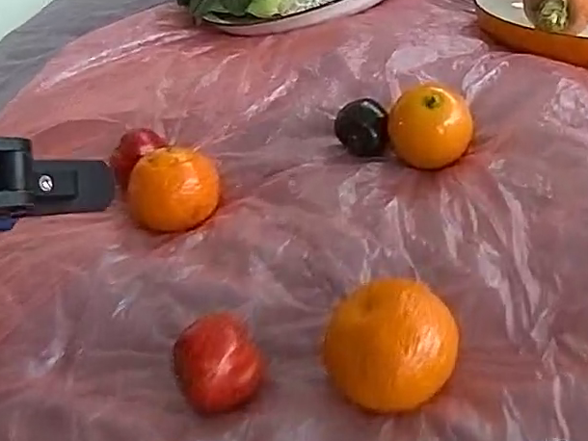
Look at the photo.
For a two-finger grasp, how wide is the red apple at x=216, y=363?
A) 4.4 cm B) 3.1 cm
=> B)
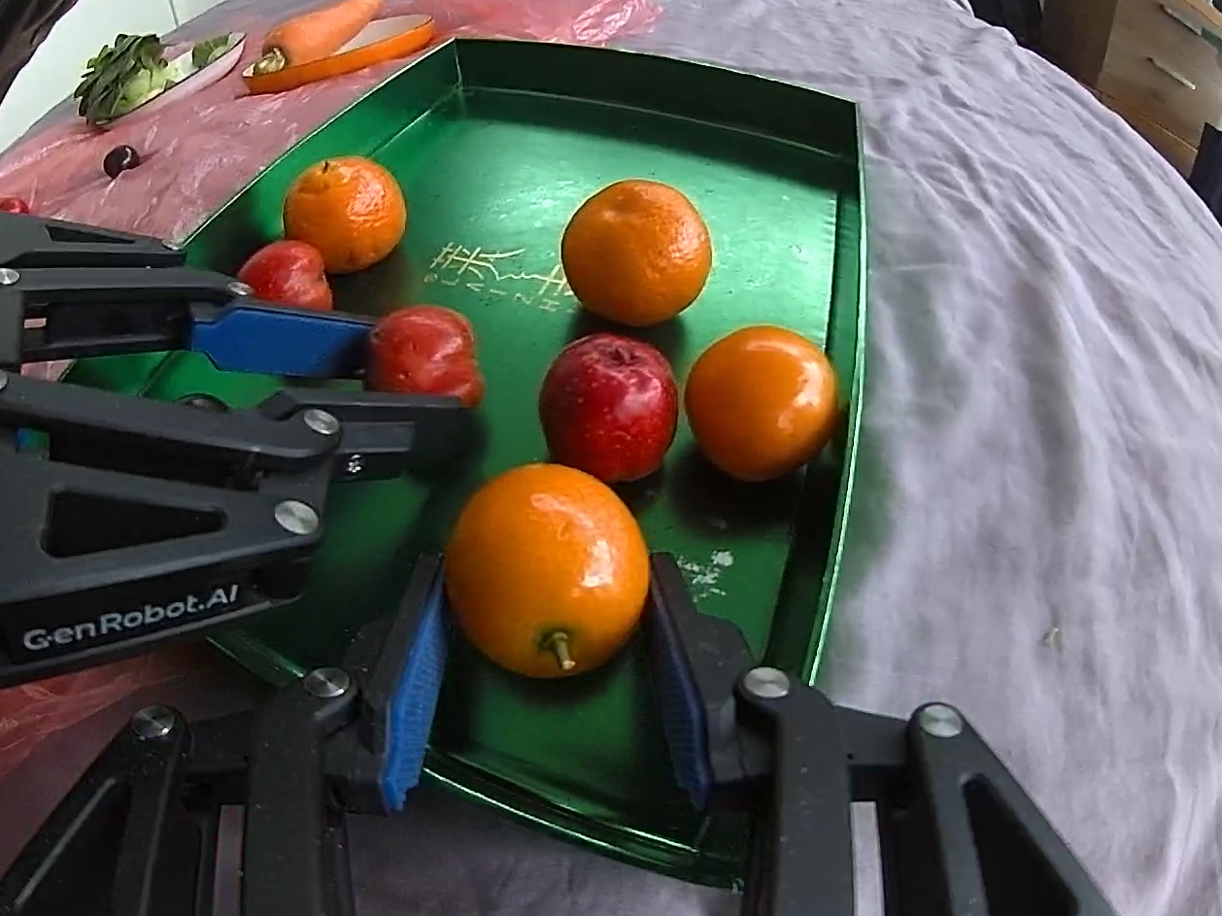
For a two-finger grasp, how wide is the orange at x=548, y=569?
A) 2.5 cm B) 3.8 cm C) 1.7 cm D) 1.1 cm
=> B)
